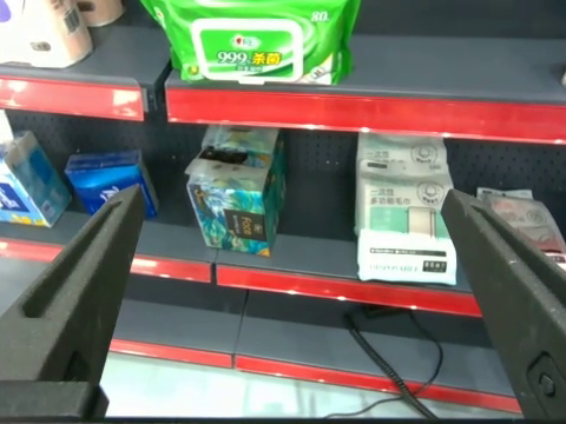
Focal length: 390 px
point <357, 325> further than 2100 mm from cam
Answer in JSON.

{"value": false}

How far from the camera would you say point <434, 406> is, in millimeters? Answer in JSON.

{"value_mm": 987}

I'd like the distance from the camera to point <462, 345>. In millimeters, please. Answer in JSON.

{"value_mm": 995}

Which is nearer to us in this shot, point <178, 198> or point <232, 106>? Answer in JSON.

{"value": "point <232, 106>"}

